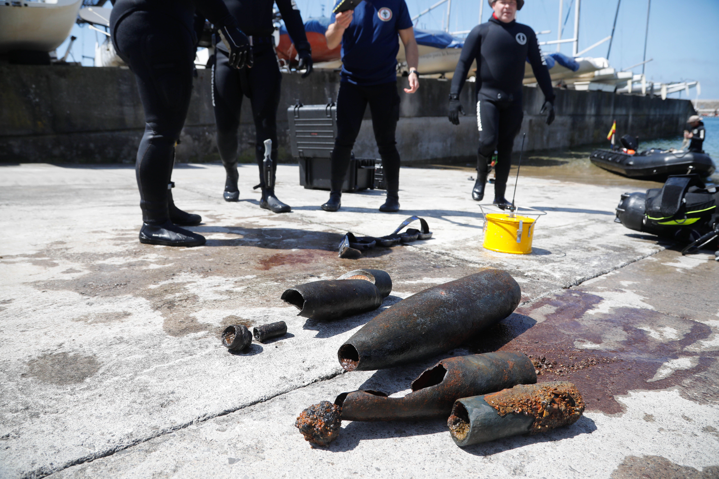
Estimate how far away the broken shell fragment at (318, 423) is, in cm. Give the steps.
Edge pixels: (295, 423), (341, 423)
Actual size ≈ 10.4 cm
Apparent size = 341 − 295 = 46 px
Focal length ≈ 460 px
Distance = focal length × actual size / apparent size = 460 × 10.4 / 46 = 104.0 cm
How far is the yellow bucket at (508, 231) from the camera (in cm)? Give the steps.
Edge pixels: (484, 230), (532, 236)
Actual size ≈ 29.3 cm
Apparent size = √((532 − 484)² + (236 − 230)²) = 48 px
Distance = focal length × actual size / apparent size = 460 × 29.3 / 48 = 280.8 cm
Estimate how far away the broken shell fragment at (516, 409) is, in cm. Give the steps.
Edge pixels: (447, 423), (583, 400)
Actual size ≈ 33.1 cm
Apparent size = √((583 − 447)² + (423 − 400)²) = 138 px
Distance = focal length × actual size / apparent size = 460 × 33.1 / 138 = 110.3 cm
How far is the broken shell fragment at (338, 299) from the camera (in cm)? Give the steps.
Edge pixels: (281, 298), (381, 295)
Actual size ≈ 36.8 cm
Apparent size = √((381 − 281)² + (298 − 295)²) = 100 px
Distance = focal length × actual size / apparent size = 460 × 36.8 / 100 = 169.3 cm
